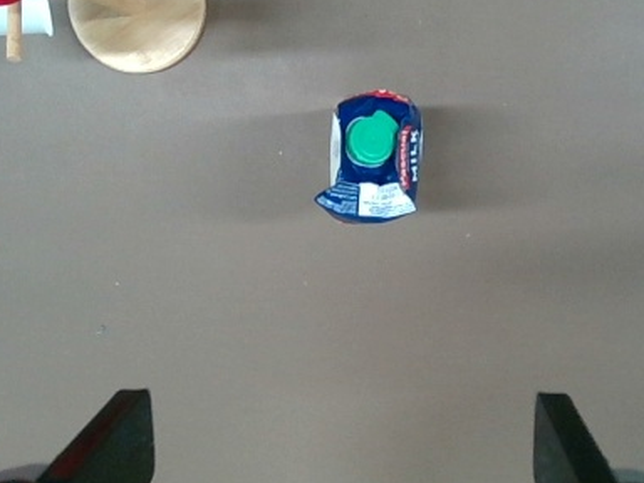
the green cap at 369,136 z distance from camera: 42 cm
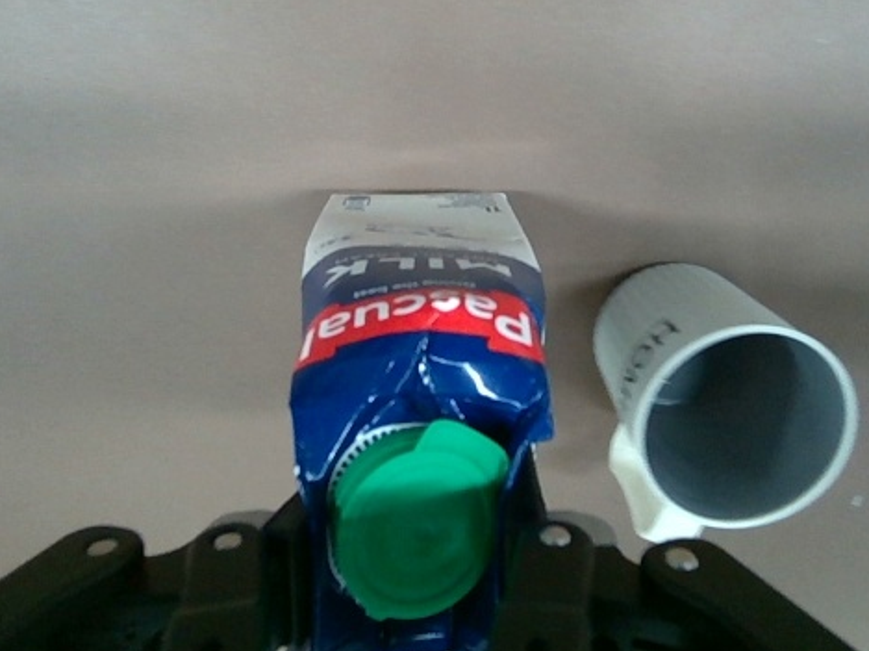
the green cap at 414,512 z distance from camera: 12 cm
